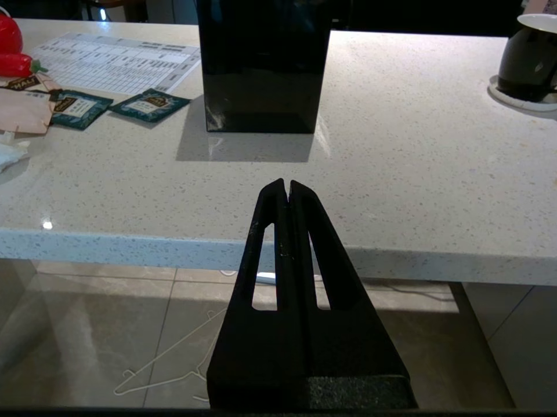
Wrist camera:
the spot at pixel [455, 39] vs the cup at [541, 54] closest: the cup at [541, 54]
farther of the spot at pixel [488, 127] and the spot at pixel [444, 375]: the spot at pixel [444, 375]
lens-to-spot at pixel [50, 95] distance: 46.9 centimeters
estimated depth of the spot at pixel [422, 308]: 129.7 centimeters
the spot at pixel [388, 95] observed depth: 53.7 centimeters
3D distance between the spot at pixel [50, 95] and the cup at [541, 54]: 63.8 centimeters
